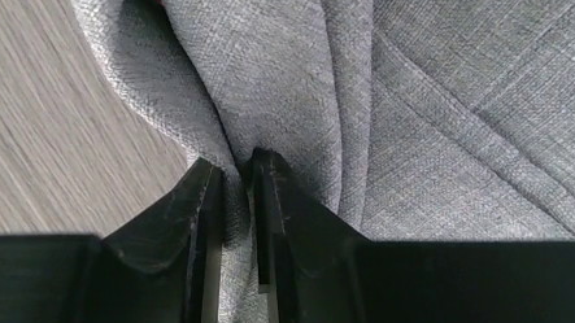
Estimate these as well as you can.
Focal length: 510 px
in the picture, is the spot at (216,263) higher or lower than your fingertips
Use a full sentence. In the picture, the spot at (216,263) appears lower than the fingertips.
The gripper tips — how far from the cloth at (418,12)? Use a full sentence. The separation between the fingertips and the cloth measures 6.4 centimeters.
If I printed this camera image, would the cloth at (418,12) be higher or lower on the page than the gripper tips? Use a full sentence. In the camera image, the cloth at (418,12) appears higher than the gripper tips.
